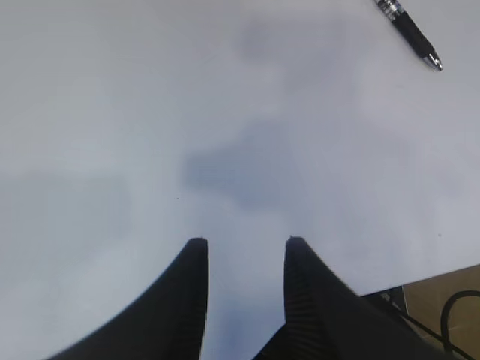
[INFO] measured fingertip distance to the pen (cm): 24.9
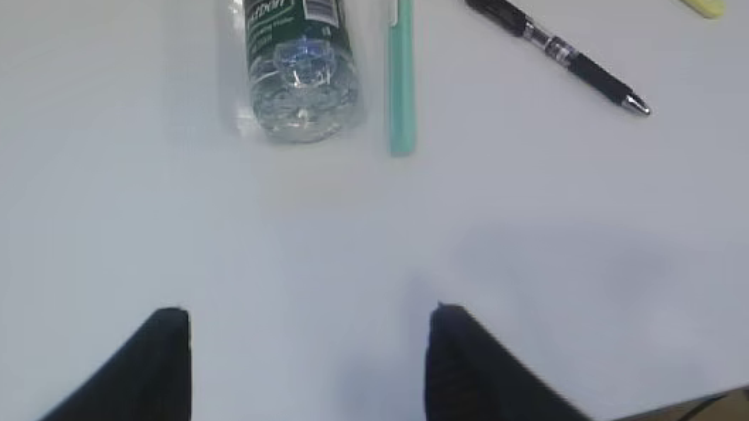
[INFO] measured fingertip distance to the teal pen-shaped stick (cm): 31.9
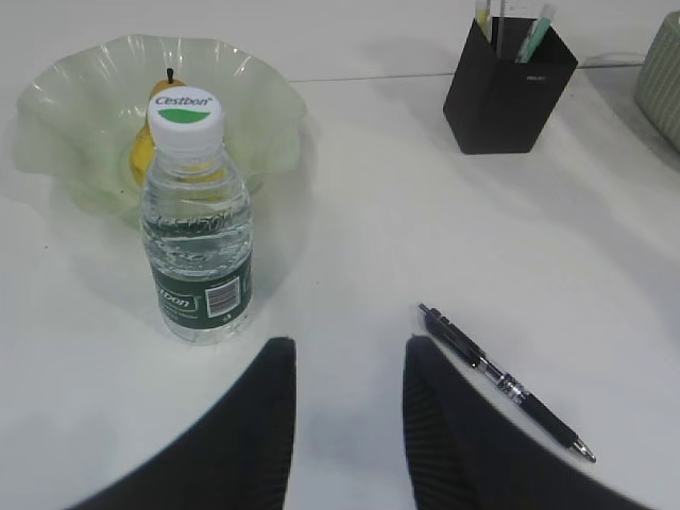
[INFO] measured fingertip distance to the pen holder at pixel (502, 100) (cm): 40.0
